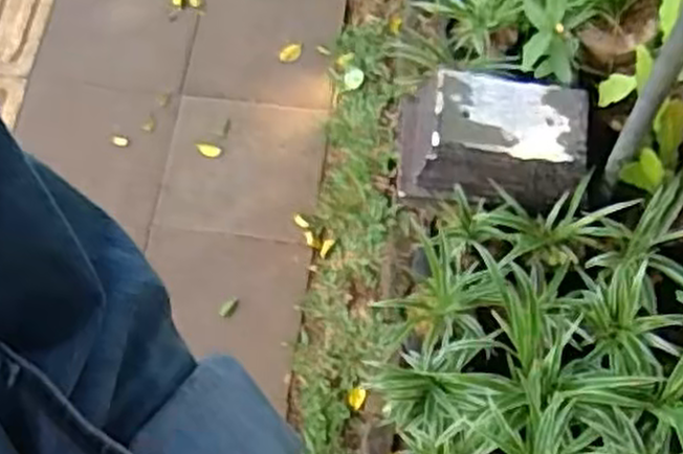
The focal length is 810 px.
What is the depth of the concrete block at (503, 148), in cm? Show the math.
Opposite edges: (399, 138), (587, 138)
Actual size ~ 31.6 cm
Apparent size = 587 - 399 = 188 px
Depth = focal length * actual size / apparent size = 810 * 31.6 / 188 = 136.1 cm
